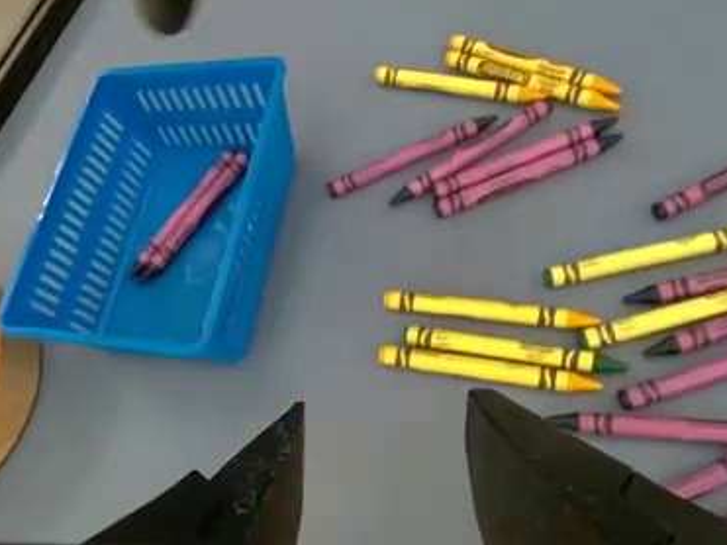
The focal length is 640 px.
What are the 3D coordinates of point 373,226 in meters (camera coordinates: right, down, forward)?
(0.004, -0.023, 0.321)

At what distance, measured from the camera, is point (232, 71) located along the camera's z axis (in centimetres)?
31.6

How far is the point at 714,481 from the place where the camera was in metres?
0.233

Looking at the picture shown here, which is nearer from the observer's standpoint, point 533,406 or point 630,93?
point 533,406

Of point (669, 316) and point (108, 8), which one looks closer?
point (669, 316)

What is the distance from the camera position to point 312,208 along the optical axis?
33.4 centimetres

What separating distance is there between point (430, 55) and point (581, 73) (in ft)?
0.267

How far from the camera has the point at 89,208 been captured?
326 mm

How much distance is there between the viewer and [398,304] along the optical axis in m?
0.292

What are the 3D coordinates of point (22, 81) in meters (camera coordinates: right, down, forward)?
(-0.241, -0.135, 0.435)

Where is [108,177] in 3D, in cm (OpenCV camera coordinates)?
(-13.9, -5.2, 33.8)

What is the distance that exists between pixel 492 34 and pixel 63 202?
0.244 meters

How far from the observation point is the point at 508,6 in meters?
0.363

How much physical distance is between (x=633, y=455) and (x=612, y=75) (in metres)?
0.186

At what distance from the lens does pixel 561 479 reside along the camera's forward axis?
0.240ft

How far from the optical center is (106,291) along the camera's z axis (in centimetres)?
33.6

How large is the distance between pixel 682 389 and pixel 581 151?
0.384 ft

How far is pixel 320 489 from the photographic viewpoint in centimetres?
26.8

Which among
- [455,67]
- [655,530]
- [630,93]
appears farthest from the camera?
[455,67]

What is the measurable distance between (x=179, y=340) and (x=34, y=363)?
8.4 cm

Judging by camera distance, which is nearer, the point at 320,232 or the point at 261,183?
the point at 261,183

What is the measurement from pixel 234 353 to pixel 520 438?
0.220 metres

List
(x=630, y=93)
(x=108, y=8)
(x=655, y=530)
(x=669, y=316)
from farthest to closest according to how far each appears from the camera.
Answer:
(x=108, y=8)
(x=630, y=93)
(x=669, y=316)
(x=655, y=530)
